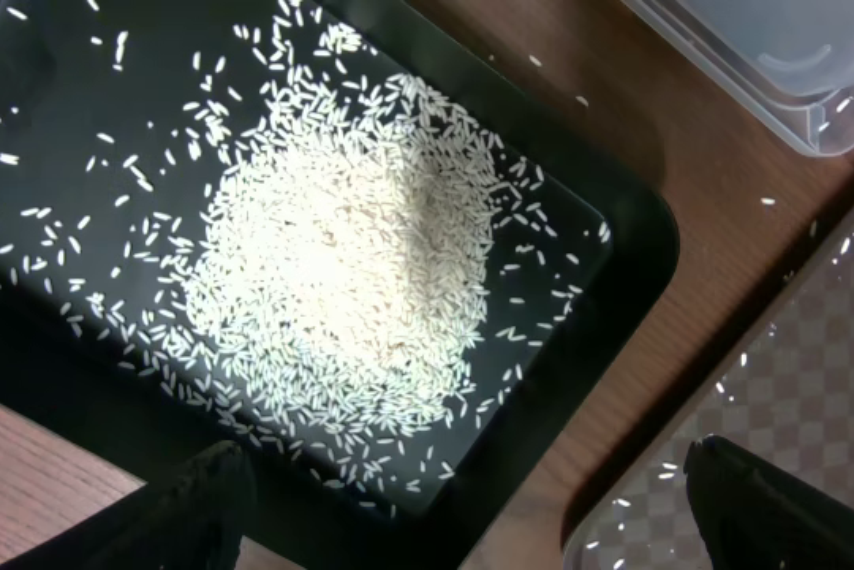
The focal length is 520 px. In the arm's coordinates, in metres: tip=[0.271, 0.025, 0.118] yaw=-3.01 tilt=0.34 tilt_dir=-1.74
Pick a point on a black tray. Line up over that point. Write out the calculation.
Black tray: pixel (59, 382)
Spot straight below the gripper: (433, 327)
Error right in the picture ≈ -0.142 m
Error up in the picture ≈ -0.016 m
Picture right, in the arm's axes = (cos(yaw), sin(yaw)) = (cos(-3.01), sin(-3.01)) = (-0.991, -0.131)
Picture up, in the arm's axes = (-sin(yaw), cos(yaw)) = (0.131, -0.991)
Move = error right × picture right + error up × picture up = -0.142 × (-0.991, -0.131) + (-0.016) × (0.131, -0.991) = (0.139, 0.034) m
Goal = tip + move = (0.271, 0.025) + (0.139, 0.034) = (0.410, 0.059) m
Distance to move = √(0.139² + 0.034²) = 0.143 m
Lined up already (within 0.02 m)? 0.143 ≥ 0.02, so no
